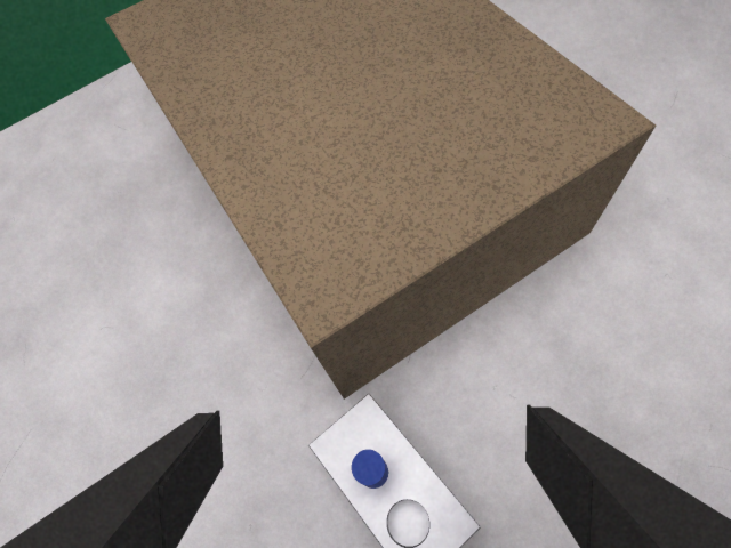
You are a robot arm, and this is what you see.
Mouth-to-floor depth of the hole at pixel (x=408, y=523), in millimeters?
12 mm.
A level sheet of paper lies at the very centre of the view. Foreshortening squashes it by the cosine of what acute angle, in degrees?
27°.
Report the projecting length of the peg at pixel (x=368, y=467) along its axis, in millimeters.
27 mm.
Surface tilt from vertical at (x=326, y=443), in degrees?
90°.
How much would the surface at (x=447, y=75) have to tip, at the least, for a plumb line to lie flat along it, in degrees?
90°.
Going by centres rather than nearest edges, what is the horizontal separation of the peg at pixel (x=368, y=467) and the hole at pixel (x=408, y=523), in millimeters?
24 mm.
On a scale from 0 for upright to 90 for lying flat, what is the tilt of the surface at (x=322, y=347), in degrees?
1°.
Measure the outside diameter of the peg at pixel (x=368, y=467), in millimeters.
13 mm.
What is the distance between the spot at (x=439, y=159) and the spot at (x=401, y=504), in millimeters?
154 mm.
